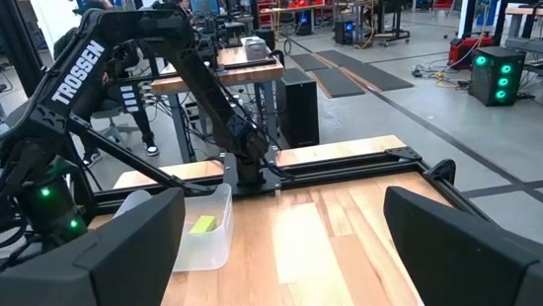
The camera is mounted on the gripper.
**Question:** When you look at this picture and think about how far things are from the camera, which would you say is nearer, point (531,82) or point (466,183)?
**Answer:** Point (466,183)

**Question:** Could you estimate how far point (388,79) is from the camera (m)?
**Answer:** 4.16 m

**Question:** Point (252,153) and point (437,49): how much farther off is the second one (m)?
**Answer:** 4.55 m

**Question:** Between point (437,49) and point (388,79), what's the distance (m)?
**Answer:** 1.72 m

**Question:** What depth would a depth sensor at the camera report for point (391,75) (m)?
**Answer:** 4.33 m

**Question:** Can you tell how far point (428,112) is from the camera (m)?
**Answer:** 3.14 m

